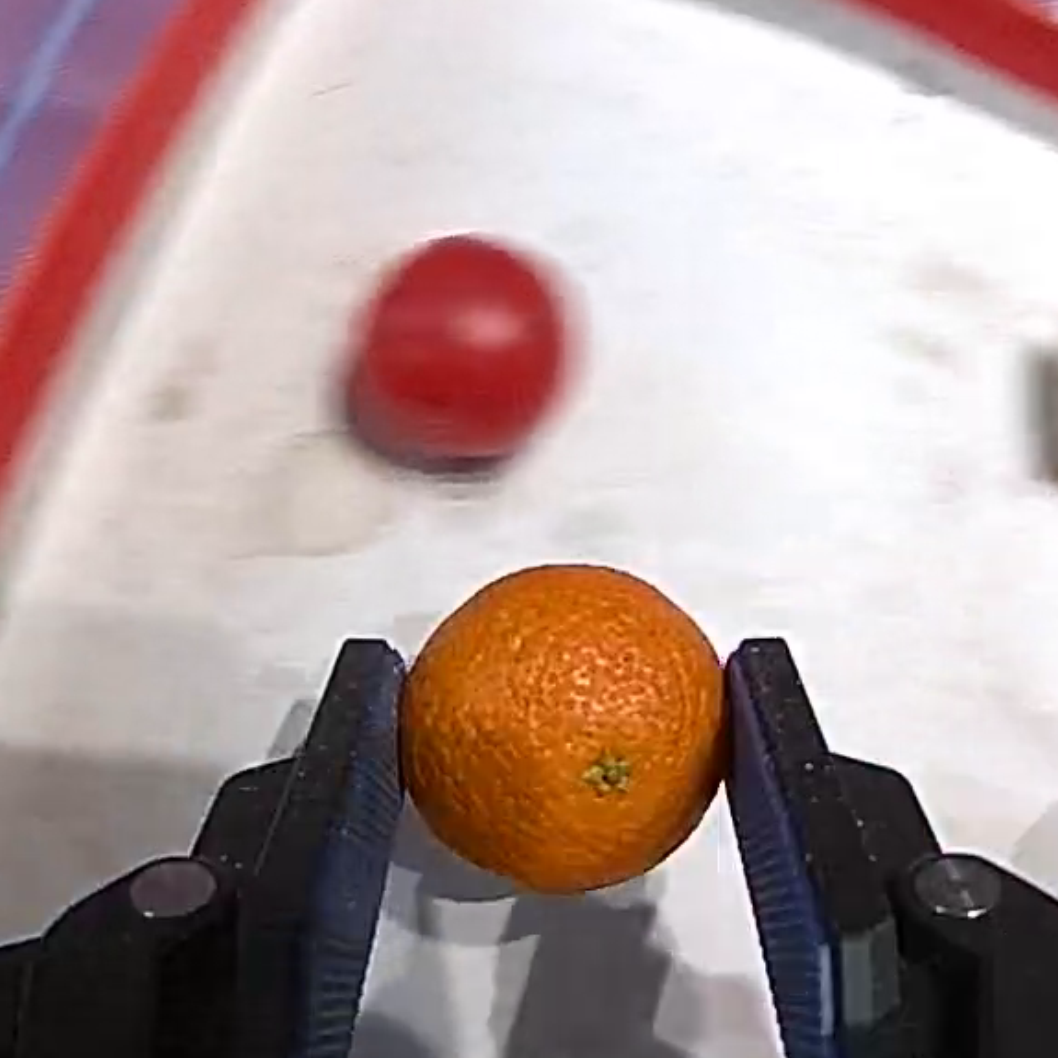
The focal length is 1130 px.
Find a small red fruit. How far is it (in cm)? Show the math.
Pixel: (462, 339)
Edge pixels: (435, 464), (486, 240)
Size in pixels = sqrt((486 - 435)^2 + (464 - 240)^2) = 230 px
True size: about 3.2 cm
Distance from the camera = focal length * true size / size in pixels = 1130 * 3.2 / 230 = 15.7 cm
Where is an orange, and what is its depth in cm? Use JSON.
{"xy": [565, 703], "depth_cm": 10.6}
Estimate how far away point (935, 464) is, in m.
0.189
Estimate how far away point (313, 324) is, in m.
0.176
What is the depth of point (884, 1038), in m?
0.067
